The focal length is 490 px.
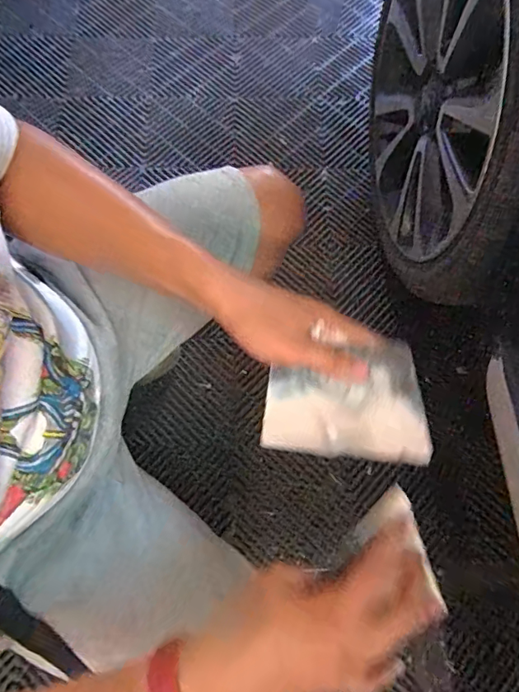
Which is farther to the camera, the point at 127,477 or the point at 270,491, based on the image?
the point at 270,491

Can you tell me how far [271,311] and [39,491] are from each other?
0.261 metres

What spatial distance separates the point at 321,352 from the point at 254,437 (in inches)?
20.89

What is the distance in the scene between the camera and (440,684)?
0.784m

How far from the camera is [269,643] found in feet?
1.111

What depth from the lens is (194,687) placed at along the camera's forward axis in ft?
1.072

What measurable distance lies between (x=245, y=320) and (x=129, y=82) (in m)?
1.013

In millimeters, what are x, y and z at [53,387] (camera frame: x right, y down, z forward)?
(-178, 35, 430)

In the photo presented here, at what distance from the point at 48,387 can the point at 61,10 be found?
123.8 centimetres

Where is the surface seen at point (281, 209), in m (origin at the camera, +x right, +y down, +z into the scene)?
(0.028, -0.171, 0.614)

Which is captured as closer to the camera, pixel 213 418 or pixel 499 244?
pixel 499 244

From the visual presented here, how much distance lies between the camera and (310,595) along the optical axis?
1.147 feet

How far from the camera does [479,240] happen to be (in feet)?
2.234

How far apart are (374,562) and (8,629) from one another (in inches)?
13.96

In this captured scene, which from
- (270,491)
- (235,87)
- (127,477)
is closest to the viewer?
(127,477)

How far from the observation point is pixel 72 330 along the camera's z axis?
1.660ft

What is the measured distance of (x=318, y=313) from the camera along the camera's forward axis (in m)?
0.407

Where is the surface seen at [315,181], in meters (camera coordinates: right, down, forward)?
(0.126, -0.366, 1.086)

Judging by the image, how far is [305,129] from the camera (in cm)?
113.1

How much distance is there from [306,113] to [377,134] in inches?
9.39

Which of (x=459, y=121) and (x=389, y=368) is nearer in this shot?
(x=389, y=368)

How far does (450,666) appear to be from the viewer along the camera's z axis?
0.789 m

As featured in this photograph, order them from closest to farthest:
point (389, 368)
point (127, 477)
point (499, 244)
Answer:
point (389, 368) < point (127, 477) < point (499, 244)
